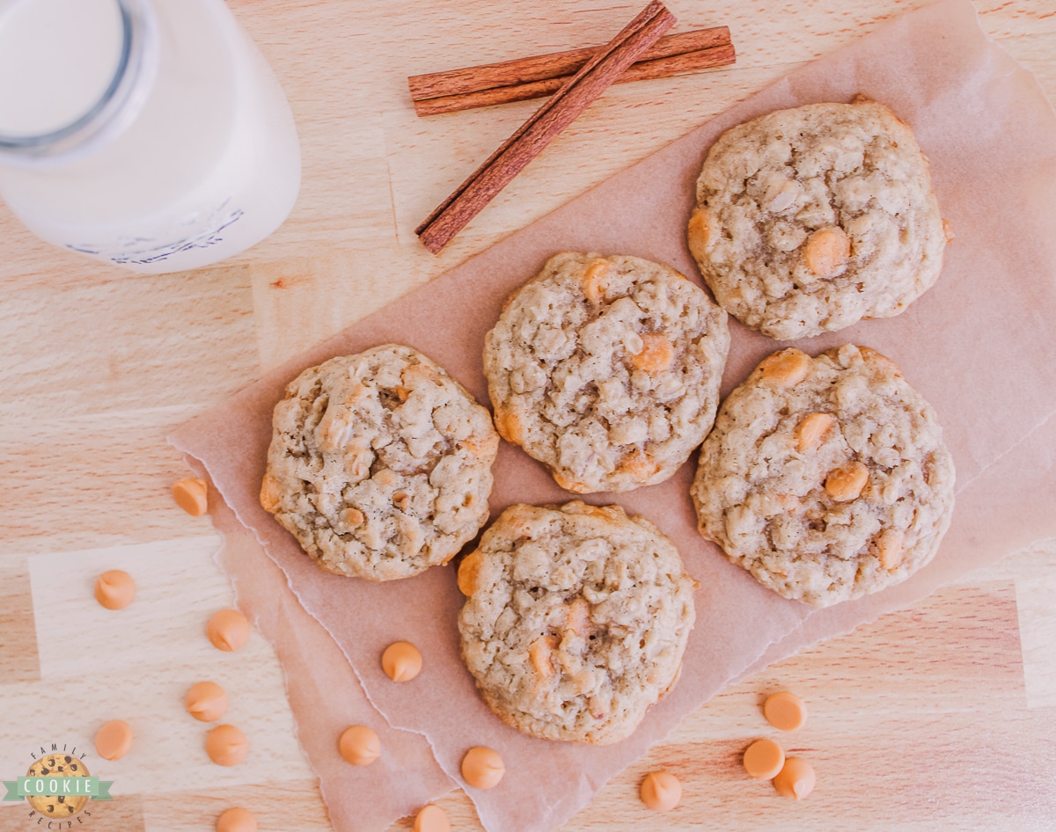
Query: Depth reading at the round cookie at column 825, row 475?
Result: 0.303m
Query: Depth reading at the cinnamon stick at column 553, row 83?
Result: 0.313m
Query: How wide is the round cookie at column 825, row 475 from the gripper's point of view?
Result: 0.068m
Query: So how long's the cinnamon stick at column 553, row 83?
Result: 0.087m
